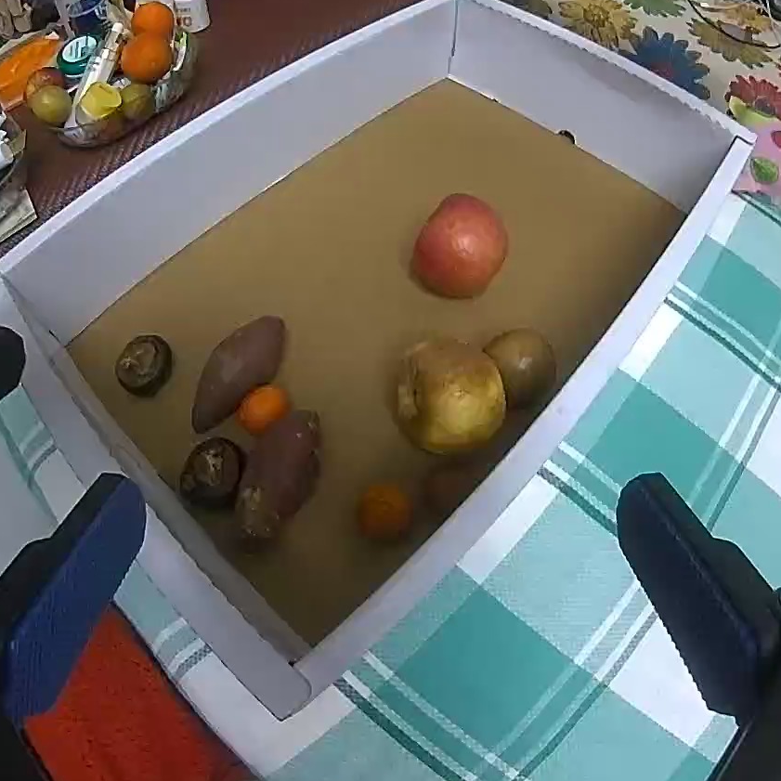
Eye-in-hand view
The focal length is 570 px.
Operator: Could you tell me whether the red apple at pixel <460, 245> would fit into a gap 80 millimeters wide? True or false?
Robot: True
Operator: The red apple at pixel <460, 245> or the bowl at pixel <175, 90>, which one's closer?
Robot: The red apple is closest.
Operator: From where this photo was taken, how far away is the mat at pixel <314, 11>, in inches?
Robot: Its depth is about 32.3 inches.
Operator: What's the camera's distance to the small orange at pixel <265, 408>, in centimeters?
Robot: That's 33.5 centimeters.
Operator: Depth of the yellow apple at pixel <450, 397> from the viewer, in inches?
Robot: The depth is 11.9 inches.
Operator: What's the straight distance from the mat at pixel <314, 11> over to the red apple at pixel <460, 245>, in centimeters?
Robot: Around 65.0 centimeters.
